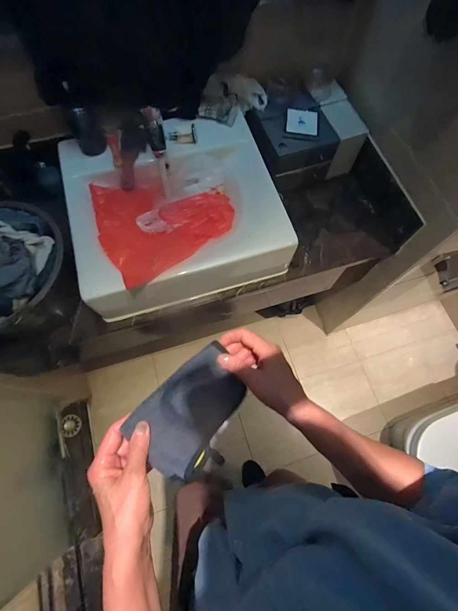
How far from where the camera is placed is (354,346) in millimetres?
1254

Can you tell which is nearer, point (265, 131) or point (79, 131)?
point (79, 131)

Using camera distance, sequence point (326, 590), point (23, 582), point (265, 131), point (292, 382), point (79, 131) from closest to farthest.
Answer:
point (326, 590)
point (292, 382)
point (79, 131)
point (265, 131)
point (23, 582)

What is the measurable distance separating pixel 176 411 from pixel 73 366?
2.897ft

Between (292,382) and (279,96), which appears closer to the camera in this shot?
(292,382)

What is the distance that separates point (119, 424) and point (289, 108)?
70.8 centimetres

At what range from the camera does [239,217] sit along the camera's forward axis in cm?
64.6

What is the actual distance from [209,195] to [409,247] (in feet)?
1.53

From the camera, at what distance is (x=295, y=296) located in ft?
3.95

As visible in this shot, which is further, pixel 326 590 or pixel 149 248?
pixel 149 248

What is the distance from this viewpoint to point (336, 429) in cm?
35.7

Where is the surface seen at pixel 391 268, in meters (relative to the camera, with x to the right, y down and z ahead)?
(0.417, -0.094, 0.778)

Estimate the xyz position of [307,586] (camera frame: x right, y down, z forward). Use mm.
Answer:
(57, 206, 222)

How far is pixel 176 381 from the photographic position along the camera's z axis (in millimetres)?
371

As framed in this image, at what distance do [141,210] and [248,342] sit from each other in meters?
0.41

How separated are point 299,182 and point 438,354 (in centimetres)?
87.6

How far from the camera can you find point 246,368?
374 millimetres

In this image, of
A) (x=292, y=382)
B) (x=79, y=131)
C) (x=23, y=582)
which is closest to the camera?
(x=292, y=382)

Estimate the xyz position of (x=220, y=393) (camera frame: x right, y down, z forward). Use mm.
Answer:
(-11, 114, 389)

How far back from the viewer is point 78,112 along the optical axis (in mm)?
573

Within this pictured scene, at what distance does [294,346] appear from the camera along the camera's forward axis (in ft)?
3.96

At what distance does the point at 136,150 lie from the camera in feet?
2.10

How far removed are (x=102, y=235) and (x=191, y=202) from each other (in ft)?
0.63
